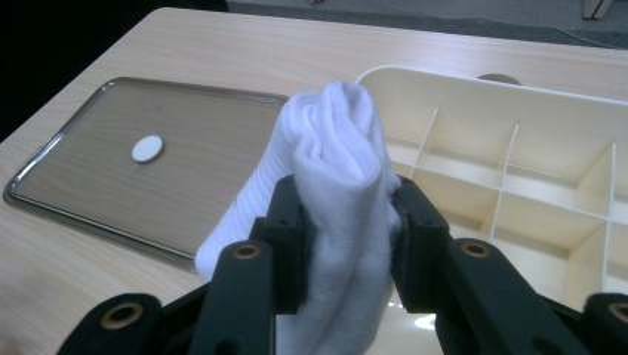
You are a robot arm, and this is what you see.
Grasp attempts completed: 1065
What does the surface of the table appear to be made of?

Light wood or wood-effect laminate

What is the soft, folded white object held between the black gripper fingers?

It is a piece of white cloth.

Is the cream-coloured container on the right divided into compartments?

Yes, the cream-coloured container is divided into compartments.

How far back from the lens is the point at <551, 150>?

230 mm

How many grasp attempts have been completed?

A total of 1065 grasp attempts have been completed.

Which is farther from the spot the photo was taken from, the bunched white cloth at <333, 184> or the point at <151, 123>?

the point at <151, 123>

